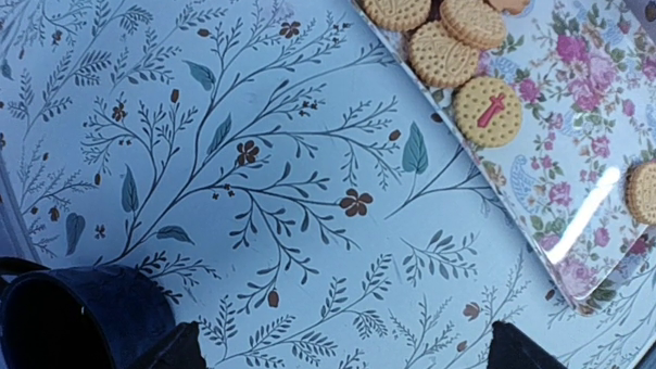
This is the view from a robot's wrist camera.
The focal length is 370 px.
Swiping the dark blue cup away from the gripper: left or right, from the camera's view?
=> Left.
Would pushing the dark blue cup toward the gripper mean moving it leftward in the camera's view?
=> No.
Would swinging the camera right bring the floral tray at (606, 105) closer to the middle of the image?
=> Yes.
Would the NumPy slice img[:, img.shape[1] // 2:] include the part of the floral tray at (606, 105)?
=> Yes.
